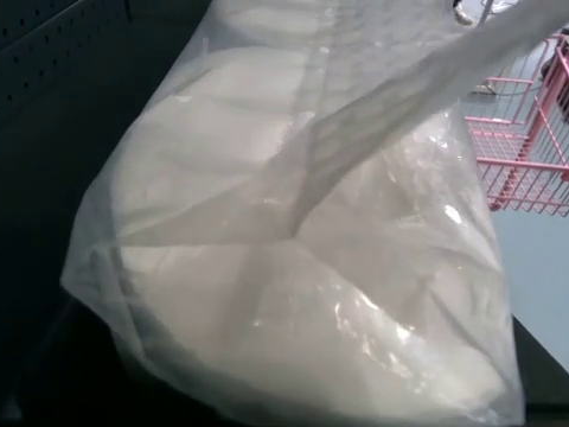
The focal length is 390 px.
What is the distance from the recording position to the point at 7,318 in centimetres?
21.9

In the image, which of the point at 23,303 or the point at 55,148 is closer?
the point at 23,303

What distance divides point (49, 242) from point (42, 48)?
236mm

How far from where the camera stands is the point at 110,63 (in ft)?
1.39

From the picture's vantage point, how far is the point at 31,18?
0.36 meters

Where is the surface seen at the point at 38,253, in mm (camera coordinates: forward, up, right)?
(250, -27, -165)

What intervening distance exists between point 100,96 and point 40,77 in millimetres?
67

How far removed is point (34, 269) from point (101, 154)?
0.11 m

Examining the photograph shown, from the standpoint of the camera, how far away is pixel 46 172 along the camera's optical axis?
29.3 cm

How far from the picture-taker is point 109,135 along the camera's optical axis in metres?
0.33

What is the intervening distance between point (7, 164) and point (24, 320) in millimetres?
146

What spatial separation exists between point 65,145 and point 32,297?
14.2 cm

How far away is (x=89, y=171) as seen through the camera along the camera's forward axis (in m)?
0.30

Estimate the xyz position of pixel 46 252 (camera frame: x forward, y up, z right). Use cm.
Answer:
(25.1, -2.6, -16.0)

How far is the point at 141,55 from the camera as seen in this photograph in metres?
0.44

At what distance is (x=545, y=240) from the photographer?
130.3 cm

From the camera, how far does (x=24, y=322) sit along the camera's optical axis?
0.22 metres

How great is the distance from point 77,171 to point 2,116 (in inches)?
4.45

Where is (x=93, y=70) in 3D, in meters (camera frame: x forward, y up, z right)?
(0.409, 0.154, -0.206)
